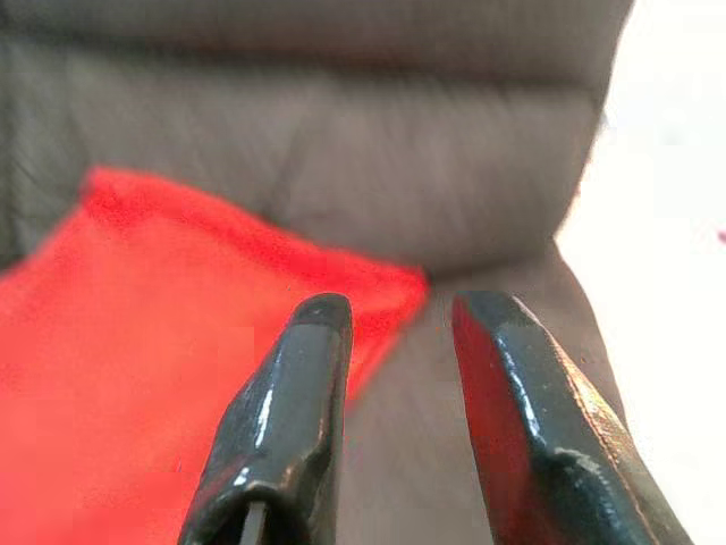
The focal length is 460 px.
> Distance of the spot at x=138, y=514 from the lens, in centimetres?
It's about 27.7 cm away.
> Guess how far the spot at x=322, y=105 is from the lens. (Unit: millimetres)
Looks like 475 mm.
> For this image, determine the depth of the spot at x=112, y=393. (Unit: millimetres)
Estimated at 333 mm.
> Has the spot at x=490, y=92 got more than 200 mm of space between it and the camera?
Yes
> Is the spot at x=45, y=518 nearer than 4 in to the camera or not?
No
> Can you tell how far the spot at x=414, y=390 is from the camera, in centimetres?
Roughly 37.4 cm from the viewpoint.
